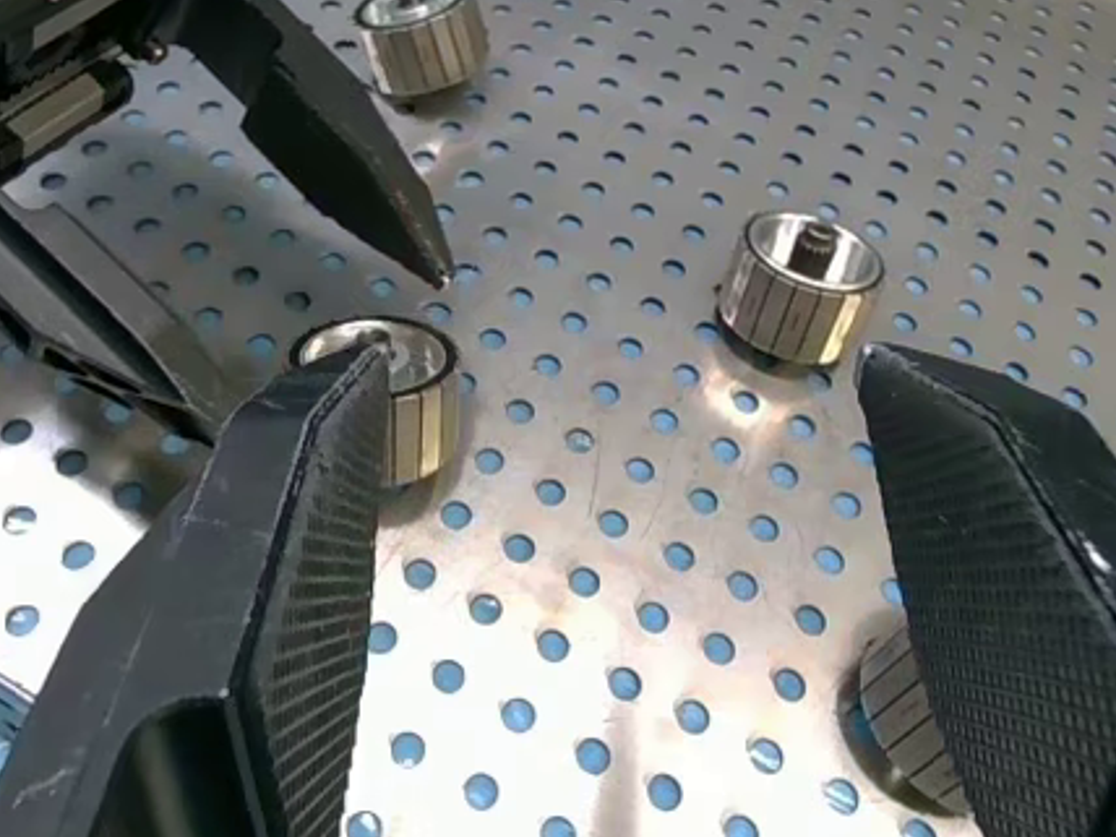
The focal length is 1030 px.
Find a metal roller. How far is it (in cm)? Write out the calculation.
Pixel: (796, 295)
Edge pixels: (772, 357), (827, 222)
Apparent size = √((827 - 772)² + (357 - 222)²) = 146 px
Actual size ≈ 3.5 cm
Distance from the camera = focal length · actual size / apparent size = 1030 · 3.5 / 146 = 24.7 cm
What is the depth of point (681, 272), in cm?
26.9
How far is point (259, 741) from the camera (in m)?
0.06
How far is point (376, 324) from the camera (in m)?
0.22
